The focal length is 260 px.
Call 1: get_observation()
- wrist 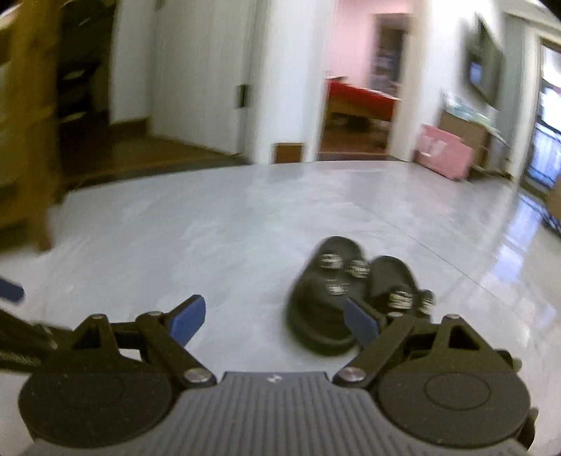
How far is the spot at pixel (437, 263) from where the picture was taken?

53.4 centimeters

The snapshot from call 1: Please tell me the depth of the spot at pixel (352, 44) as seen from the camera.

355.1 centimeters

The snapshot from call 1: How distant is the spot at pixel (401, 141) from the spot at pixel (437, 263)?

125.2 centimeters

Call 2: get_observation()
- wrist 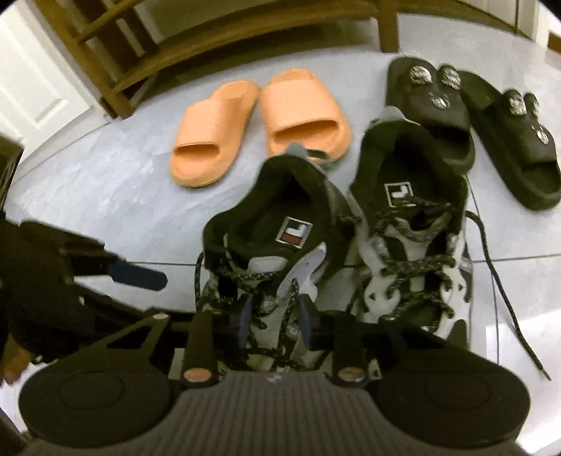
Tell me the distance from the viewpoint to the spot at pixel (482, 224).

14.8 centimeters

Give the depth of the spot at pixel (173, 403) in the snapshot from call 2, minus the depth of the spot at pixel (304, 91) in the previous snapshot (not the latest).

-88.6 centimeters

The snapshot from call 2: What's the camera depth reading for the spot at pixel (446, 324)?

14.1 centimeters

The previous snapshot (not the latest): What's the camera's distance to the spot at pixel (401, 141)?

149.2 centimeters

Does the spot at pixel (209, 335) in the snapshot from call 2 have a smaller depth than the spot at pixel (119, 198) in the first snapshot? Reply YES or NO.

YES

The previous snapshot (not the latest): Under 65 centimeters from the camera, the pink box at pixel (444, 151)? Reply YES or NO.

NO

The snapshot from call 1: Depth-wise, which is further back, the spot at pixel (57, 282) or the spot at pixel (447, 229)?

the spot at pixel (447, 229)

